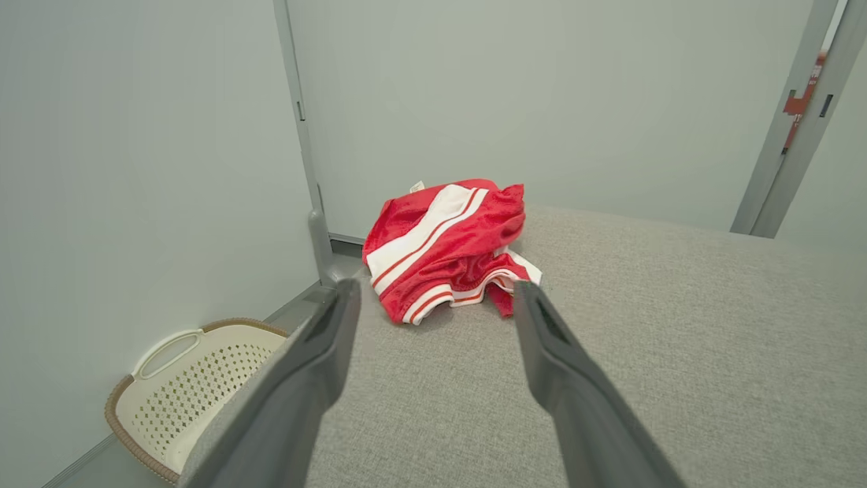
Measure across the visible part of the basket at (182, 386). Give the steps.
Actual size ≈ 24.6 cm
Edges: (131, 452), (236, 318)
Size in the image = √((236 − 131)² + (452 − 318)²) = 170 px
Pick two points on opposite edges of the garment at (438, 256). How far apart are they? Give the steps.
Actual size ≈ 12.9 cm
Edges: (369, 270), (508, 244)
Size in the image = √((508 − 369)² + (270 − 244)²) = 141 px
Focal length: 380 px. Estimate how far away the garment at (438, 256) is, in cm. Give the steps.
Distance from the camera = focal length × actual size / size in the image = 380 × 12.9 / 141 = 34.8 cm
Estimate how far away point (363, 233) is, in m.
1.06
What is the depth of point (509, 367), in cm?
27.7
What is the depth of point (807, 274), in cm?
35.6
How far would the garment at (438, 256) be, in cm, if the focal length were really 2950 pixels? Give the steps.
Distance from the camera = focal length × actual size / size in the image = 2950 × 12.9 / 141 = 269.9 cm
